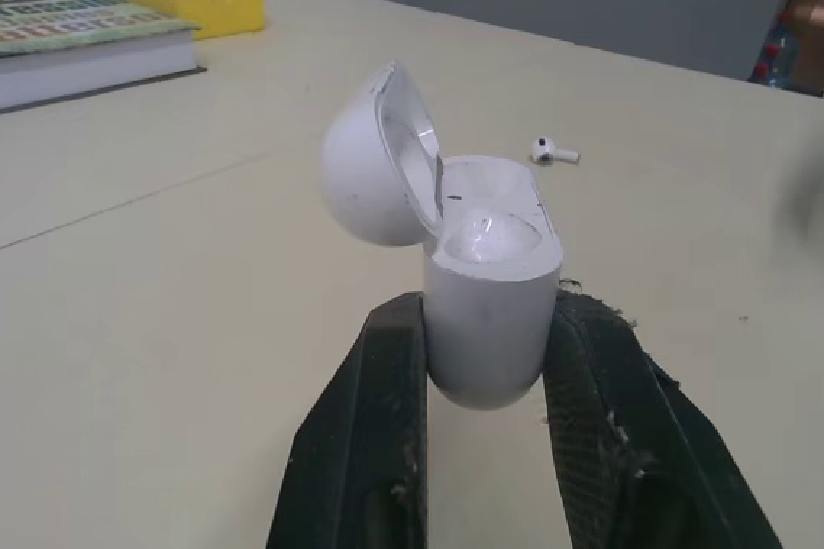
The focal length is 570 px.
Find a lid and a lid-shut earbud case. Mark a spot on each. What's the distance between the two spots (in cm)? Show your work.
Lid: at (381, 155), depth ≈ 7.5 cm
Lid-shut earbud case: at (474, 212), depth ≈ 8.7 cm
Difference across the image ≈ 1.4 cm
Depth difference = 8.7 - 7.5 = 1.2 cm
Distance = √(difference across the image² + depth difference²) = √(1.4² + 1.2²) = 1.8 cm
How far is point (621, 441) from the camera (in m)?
0.062
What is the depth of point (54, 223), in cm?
26.9
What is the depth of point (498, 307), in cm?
7.8
